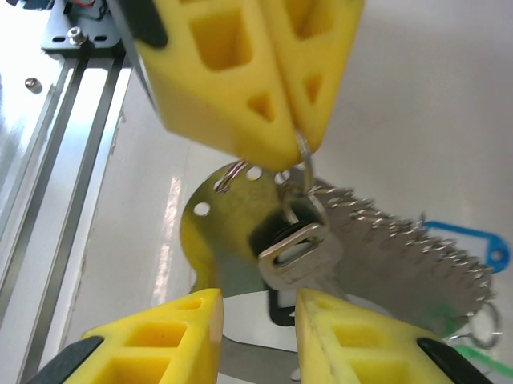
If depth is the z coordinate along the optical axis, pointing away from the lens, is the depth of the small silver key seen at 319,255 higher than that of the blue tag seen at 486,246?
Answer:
No.
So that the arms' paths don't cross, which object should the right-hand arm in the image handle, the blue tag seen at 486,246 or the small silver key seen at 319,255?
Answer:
The blue tag.
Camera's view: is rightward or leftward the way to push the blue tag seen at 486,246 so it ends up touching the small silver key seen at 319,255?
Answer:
Leftward.
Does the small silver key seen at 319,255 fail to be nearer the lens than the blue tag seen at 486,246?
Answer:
No.
